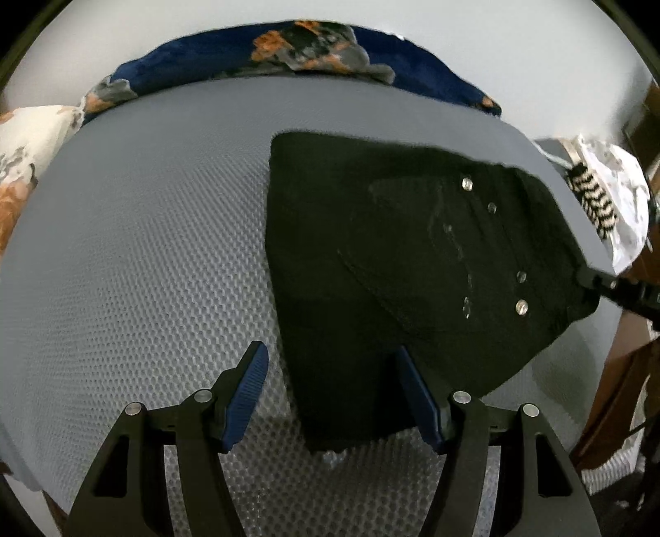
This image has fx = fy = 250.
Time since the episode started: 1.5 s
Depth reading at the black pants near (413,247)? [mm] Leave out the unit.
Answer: 159
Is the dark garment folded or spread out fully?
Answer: Folded up
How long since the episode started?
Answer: 1.5 seconds
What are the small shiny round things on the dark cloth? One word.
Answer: Buttons
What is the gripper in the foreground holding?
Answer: The foreground gripper's jaws are open and it isn't holding anything.
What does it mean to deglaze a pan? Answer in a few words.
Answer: Loosening browned bits with liquid
